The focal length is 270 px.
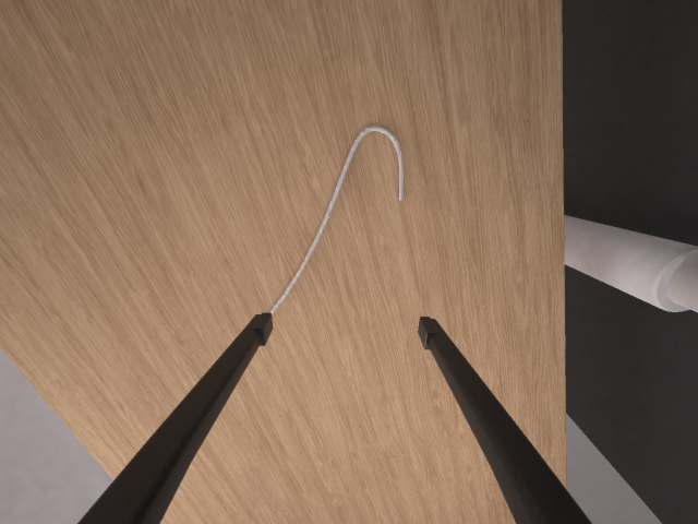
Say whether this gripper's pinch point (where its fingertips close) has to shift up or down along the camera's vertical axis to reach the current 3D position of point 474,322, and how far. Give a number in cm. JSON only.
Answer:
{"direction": "down", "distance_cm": 5.1}

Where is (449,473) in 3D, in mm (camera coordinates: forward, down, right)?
(504, 395, 189)

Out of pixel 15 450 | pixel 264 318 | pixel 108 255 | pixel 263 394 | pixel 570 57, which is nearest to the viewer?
pixel 264 318

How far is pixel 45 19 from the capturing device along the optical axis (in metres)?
0.276

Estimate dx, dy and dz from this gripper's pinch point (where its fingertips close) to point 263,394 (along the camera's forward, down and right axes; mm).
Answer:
(275, 180, -138)

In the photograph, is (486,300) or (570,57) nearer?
(486,300)

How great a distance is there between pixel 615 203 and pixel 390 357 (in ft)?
1.701

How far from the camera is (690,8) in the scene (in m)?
0.341

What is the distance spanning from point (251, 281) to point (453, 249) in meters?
0.277

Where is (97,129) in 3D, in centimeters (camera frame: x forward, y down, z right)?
(31.0, -15.3, -28.9)

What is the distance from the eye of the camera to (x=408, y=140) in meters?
0.312

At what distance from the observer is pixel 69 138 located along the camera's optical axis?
1.028 feet

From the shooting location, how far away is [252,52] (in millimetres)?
284

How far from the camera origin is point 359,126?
0.307m

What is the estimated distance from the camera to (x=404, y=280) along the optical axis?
37.1 centimetres

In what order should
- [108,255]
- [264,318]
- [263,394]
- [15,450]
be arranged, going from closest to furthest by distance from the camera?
[264,318] < [108,255] < [263,394] < [15,450]

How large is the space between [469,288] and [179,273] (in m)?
0.402

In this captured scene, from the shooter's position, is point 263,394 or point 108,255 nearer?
point 108,255

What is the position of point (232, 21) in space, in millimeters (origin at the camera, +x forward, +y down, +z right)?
(275, -246, -119)

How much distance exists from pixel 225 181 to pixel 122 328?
0.916 ft

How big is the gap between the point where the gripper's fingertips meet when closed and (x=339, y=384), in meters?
0.312

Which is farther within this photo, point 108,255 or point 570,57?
point 570,57

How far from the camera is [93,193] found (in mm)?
335

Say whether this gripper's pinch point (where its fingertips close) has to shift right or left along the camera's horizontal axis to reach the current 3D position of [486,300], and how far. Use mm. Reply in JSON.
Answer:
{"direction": "right", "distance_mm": 197}

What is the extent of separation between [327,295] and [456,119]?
0.268 meters

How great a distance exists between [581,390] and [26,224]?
47.69 inches

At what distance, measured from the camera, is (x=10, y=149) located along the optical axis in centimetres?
31.8
